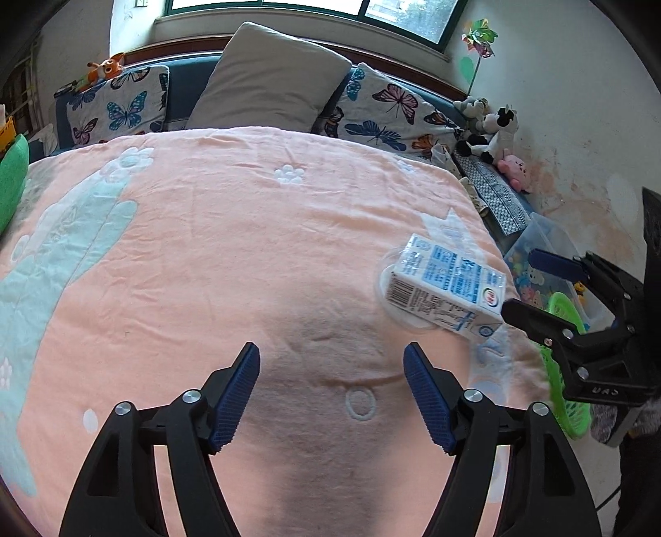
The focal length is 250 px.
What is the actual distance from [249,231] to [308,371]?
0.148m

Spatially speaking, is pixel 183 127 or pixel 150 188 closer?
pixel 150 188

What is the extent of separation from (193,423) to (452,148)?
4.358 feet

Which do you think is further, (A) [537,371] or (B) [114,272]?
(A) [537,371]

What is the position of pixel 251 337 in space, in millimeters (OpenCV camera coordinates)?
(-61, 44, 188)

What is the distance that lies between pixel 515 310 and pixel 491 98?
1545mm

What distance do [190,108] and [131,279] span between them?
1.008 meters

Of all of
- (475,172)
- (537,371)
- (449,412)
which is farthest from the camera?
(475,172)

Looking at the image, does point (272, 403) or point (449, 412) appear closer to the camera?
point (449, 412)

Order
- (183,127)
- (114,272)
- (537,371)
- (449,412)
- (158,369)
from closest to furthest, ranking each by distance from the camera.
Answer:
1. (449,412)
2. (158,369)
3. (114,272)
4. (537,371)
5. (183,127)

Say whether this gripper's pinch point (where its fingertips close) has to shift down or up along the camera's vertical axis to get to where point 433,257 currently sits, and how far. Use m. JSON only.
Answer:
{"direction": "up", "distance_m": 0.056}

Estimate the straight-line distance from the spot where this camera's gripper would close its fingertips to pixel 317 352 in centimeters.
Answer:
6.9

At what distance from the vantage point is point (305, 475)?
0.460 ft

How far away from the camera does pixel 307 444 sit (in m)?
0.154

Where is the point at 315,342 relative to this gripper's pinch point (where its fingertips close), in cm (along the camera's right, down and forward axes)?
(-1.1, 1.4, 6.9)

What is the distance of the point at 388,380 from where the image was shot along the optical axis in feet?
0.642

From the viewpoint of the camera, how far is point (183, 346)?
0.169 meters

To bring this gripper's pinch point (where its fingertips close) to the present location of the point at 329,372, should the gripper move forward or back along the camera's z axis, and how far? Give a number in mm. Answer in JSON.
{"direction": "forward", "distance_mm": 58}

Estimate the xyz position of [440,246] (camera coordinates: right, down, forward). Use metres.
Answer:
(0.106, -0.033, 0.228)

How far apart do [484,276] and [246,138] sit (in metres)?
0.377

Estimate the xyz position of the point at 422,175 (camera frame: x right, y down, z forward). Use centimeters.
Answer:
(16.7, -18.9, 40.8)

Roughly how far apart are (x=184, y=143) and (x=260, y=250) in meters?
0.253

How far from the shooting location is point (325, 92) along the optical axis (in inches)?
32.06

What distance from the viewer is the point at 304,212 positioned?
0.905 feet

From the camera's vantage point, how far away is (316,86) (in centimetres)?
77.3

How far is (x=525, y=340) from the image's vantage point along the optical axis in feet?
0.838

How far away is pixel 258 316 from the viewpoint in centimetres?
19.9
